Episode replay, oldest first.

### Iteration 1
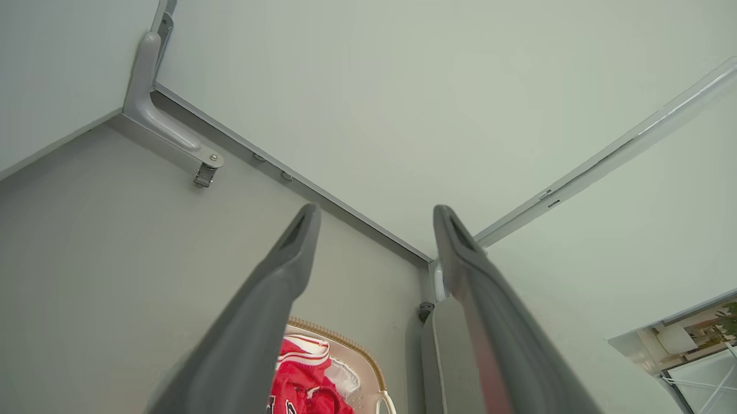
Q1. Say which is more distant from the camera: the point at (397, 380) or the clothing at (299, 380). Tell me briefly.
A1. The more distant is the point at (397, 380).


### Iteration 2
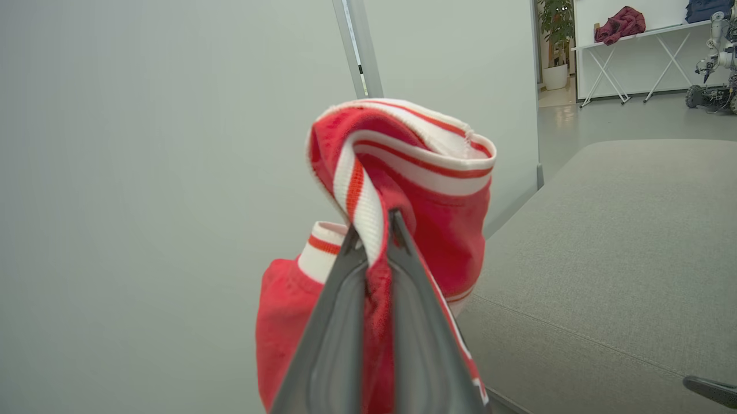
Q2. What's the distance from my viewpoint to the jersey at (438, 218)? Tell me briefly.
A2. The camera is 119 mm from the jersey at (438, 218).

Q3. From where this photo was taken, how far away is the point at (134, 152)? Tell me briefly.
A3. The camera is 419 mm from the point at (134, 152).

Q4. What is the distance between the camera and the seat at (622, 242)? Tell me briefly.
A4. I'd say 543 mm.

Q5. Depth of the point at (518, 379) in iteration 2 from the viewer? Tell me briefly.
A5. Maybe 511 mm.


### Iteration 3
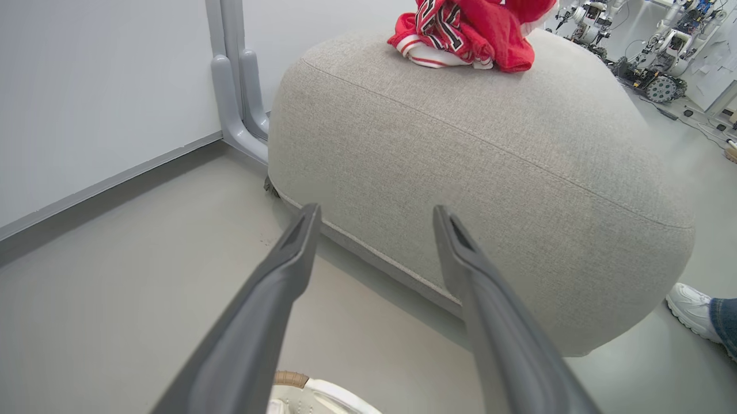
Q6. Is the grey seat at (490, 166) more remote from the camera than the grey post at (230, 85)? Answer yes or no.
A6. no

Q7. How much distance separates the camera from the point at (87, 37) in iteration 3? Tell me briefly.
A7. Close to 349 mm.

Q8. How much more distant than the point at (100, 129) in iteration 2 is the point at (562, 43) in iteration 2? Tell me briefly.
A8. Around 3914 mm deeper.

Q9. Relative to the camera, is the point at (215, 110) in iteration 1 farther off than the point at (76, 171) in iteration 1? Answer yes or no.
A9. yes

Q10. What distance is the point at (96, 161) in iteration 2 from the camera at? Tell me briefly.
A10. About 391 mm from the camera.

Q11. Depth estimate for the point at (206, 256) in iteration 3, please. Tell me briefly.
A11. Looks like 477 mm.

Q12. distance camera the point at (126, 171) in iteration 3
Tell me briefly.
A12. Looks like 479 mm.

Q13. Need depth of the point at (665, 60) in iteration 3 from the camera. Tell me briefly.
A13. The depth is 2172 mm.

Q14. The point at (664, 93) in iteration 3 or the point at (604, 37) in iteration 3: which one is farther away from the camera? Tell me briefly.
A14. I'd go with the point at (604, 37) in iteration 3.

